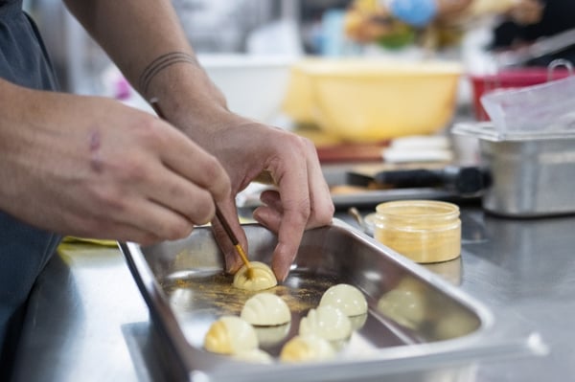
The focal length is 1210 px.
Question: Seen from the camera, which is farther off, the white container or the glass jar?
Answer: The white container is further.

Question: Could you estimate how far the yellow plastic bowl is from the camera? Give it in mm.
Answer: Roughly 1681 millimeters.

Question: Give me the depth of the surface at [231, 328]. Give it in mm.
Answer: About 843 millimeters from the camera.

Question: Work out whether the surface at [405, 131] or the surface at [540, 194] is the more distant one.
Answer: the surface at [405, 131]

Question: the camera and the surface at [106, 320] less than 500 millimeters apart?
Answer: no

